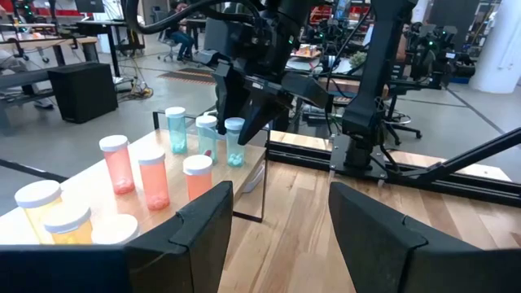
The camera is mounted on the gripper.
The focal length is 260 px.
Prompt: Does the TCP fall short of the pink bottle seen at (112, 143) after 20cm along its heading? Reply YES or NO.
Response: NO

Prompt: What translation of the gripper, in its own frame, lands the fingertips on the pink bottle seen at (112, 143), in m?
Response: 0.164m left, 0.032m down and 0.158m forward

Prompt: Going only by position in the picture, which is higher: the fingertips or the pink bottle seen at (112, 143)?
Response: The pink bottle seen at (112, 143)

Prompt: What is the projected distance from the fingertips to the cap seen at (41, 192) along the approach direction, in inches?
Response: About 2.9in

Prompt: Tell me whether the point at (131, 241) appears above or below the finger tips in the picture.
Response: Below

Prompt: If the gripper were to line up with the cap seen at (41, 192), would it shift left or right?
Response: Left

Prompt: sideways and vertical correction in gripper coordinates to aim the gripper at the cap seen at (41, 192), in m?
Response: 0.173m left and 0.041m down

